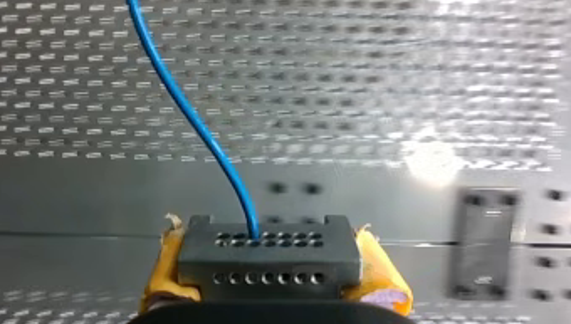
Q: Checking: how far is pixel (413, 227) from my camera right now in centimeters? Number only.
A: 44.7
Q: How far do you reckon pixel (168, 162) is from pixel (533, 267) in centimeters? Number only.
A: 33.3
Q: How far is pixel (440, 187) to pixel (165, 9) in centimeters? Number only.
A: 27.7
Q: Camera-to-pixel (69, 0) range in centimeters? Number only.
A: 41.0
